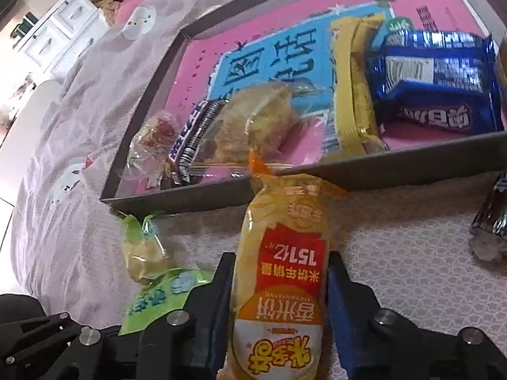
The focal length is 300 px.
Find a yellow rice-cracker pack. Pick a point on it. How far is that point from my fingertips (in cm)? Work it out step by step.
Where the fingertips would meet: pixel (284, 265), depth ≈ 12.9 cm
Yellow rice-cracker pack: pixel (281, 291), depth ≈ 9.5 cm
Ahead = object depth - fingertip depth = 9.5 - 12.9 = -3.4 cm
Right of the fingertips ≈ -0.1 cm
Down from the fingertips ≈ -0.1 cm
Distance = √(ahead² + right² + down²) = √((-3.4)² + (-0.1)² + (-0.1)²) = 3.4 cm
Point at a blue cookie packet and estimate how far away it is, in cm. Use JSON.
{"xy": [437, 82], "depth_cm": 11.6}
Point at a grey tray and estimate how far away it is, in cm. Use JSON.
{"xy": [383, 169], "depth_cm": 12.0}
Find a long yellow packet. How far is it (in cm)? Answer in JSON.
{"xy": [352, 96], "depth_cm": 13.2}
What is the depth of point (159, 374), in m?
0.05
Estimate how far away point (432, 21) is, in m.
0.17
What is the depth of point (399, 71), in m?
0.13
